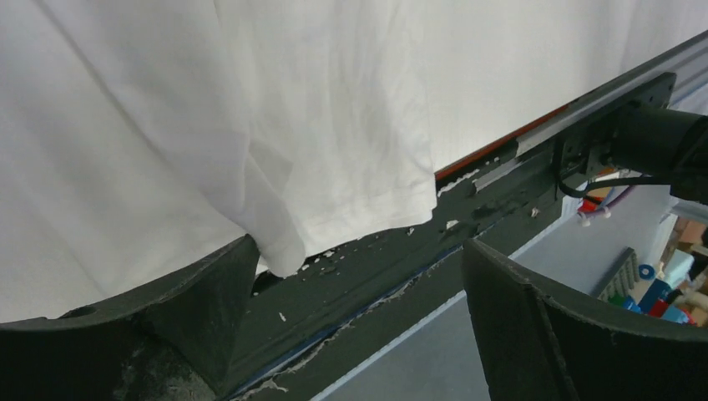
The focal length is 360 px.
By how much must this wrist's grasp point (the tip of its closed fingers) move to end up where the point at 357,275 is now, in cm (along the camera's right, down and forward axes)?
(0.0, 3.2, 10.0)

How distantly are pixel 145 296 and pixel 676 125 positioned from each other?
0.412m

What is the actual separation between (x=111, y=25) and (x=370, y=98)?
11.4cm

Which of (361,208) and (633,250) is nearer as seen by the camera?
(361,208)

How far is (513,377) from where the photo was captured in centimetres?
9.9

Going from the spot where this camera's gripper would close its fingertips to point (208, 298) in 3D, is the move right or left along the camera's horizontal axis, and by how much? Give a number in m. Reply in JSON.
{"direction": "left", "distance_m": 0.042}

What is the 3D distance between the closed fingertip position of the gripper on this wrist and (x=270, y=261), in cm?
6.9

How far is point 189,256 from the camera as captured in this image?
0.571 feet

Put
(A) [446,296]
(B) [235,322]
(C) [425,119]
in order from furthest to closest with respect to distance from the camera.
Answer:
(A) [446,296] → (C) [425,119] → (B) [235,322]

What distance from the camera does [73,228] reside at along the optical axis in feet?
0.468

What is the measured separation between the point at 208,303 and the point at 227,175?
0.079 metres

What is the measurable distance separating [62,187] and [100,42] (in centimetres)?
5.6

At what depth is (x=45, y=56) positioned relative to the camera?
11.8 cm

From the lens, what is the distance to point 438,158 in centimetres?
24.5

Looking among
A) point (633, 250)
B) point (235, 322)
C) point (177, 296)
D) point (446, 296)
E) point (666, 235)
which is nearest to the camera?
point (177, 296)

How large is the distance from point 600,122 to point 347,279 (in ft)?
0.909

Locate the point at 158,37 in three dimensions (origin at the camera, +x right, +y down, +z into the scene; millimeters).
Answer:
(-75, -62, 132)

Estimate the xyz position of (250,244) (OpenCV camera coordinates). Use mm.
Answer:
(-43, 16, 140)

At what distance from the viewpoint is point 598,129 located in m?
0.333

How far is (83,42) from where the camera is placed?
12.2cm

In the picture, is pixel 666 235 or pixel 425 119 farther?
pixel 666 235

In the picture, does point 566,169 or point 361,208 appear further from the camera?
point 566,169

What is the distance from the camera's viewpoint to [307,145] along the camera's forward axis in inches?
7.21

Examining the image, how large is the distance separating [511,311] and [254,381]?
192 millimetres

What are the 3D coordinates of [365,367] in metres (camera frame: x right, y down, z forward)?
(0.004, 0.134, 0.295)

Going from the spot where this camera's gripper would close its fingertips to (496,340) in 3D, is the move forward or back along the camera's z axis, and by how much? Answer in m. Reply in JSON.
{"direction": "back", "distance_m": 0.039}

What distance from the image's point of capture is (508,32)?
0.755ft
